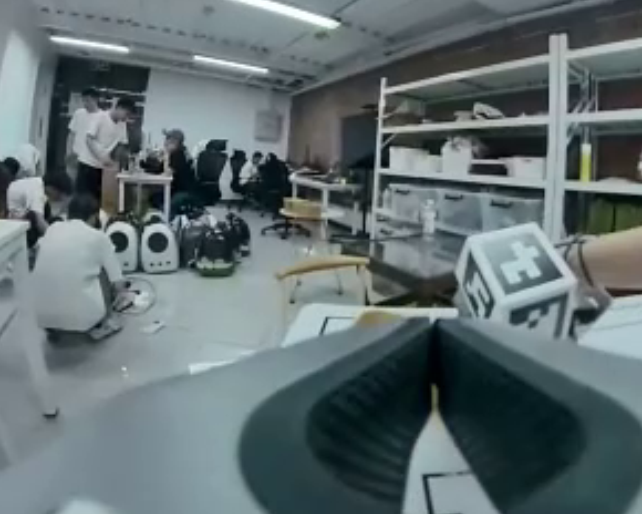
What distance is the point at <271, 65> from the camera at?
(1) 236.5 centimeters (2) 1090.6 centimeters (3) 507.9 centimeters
3

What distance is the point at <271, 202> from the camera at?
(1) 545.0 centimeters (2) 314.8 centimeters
1

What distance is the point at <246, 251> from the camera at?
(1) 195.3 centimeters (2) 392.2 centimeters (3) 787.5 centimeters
2

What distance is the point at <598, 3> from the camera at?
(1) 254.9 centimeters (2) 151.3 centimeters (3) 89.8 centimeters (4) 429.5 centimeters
2

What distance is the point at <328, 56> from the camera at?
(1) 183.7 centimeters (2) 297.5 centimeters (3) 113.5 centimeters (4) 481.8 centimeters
4

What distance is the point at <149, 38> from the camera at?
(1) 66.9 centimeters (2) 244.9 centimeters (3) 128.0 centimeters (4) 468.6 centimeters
4

